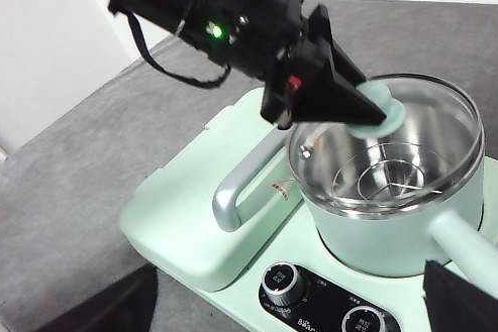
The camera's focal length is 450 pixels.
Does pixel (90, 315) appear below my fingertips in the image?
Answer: Yep.
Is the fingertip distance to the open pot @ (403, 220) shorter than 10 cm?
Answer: Nope.
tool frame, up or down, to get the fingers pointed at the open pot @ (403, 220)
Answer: Down.
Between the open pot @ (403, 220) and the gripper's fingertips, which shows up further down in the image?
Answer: The gripper's fingertips.
